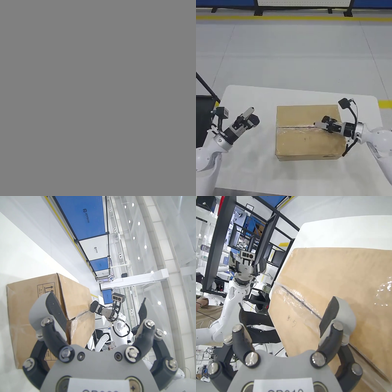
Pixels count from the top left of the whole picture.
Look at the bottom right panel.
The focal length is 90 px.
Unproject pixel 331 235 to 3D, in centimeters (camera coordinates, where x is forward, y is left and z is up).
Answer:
(38.5, -16.5, 25.4)

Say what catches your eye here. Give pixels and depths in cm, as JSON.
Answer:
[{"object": "box", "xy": [349, 279], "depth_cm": 14.0}]

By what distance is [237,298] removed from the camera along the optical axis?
16.90 inches

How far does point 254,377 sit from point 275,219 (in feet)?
2.684

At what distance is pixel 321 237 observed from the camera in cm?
43.4

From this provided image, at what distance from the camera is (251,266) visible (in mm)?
349

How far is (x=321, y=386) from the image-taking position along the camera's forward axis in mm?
51

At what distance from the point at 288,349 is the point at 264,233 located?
1005 mm

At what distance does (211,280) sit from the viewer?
73.0 centimetres

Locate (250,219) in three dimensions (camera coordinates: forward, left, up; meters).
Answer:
(2.076, 1.078, 1.863)

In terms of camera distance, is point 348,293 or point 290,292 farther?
point 290,292

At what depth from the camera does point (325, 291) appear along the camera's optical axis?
15.9 cm

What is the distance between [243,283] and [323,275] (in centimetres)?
35.1

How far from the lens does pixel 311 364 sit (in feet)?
0.190

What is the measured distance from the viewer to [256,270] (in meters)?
0.346

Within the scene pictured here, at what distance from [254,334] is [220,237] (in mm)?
859

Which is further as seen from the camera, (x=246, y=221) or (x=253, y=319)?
(x=246, y=221)

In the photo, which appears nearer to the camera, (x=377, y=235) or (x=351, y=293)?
(x=351, y=293)
